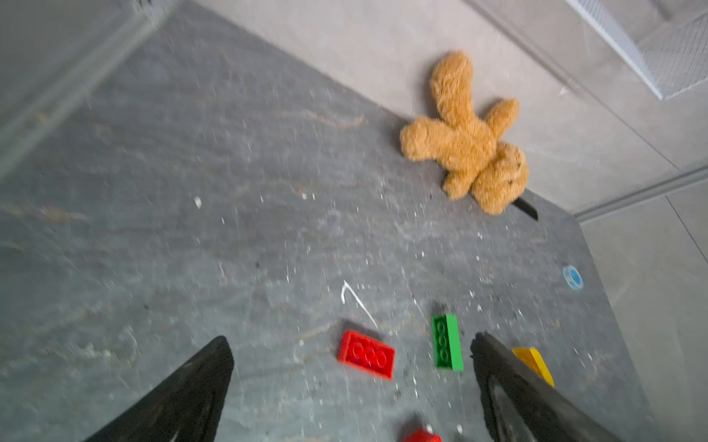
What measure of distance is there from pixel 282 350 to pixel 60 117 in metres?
0.33

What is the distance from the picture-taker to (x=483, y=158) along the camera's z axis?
49.7cm

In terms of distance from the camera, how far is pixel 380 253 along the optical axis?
1.230 ft

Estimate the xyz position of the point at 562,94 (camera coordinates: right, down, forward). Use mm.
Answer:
(421, -220, 496)

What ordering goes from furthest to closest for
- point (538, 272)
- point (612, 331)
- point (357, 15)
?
point (612, 331), point (538, 272), point (357, 15)

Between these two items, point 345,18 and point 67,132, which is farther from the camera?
point 345,18

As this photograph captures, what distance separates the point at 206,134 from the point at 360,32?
310mm

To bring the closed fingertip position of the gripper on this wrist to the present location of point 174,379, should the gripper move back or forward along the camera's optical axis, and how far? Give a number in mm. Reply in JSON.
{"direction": "back", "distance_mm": 25}

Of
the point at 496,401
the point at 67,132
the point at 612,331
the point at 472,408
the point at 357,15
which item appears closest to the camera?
the point at 496,401

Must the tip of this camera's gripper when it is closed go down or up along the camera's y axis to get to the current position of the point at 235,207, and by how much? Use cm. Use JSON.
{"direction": "up", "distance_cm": 5.5}

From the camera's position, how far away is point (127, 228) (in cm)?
24.7

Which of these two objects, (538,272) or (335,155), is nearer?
(335,155)

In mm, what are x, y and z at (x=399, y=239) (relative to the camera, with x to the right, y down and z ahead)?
(75, 43, 402)

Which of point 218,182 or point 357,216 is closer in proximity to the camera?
point 218,182

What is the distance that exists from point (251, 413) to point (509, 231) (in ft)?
1.89

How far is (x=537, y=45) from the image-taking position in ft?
1.42

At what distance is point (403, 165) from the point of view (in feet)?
1.58

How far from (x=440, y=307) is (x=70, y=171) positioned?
47.5 centimetres

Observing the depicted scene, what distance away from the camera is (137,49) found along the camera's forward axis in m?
0.33

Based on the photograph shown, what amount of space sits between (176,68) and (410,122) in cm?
43.0

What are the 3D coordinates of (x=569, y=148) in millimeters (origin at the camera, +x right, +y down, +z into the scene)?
(523, -142, 595)

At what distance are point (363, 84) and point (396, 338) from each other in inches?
17.30

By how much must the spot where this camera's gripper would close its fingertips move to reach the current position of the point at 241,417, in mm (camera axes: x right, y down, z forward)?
(-103, 129, 134)

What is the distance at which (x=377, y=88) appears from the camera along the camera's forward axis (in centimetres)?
51.3

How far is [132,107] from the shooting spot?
0.29 m

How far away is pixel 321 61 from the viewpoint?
0.48 m

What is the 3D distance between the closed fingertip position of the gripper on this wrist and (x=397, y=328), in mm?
269
